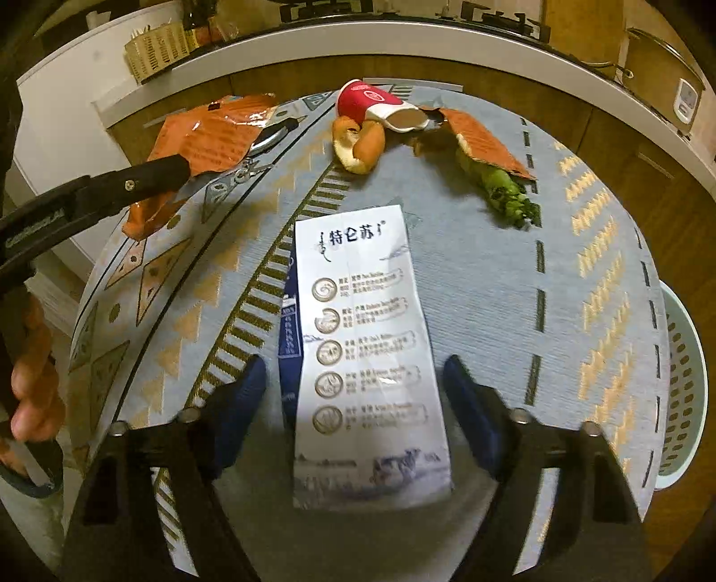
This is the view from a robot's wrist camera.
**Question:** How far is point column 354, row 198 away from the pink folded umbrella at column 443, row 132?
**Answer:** This photo doesn't show any pink folded umbrella.

**Question:** Estimate how far from the lens point column 530, row 173 is.
**Answer:** 0.190 metres

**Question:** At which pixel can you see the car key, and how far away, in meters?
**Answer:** I can't spot any car key.

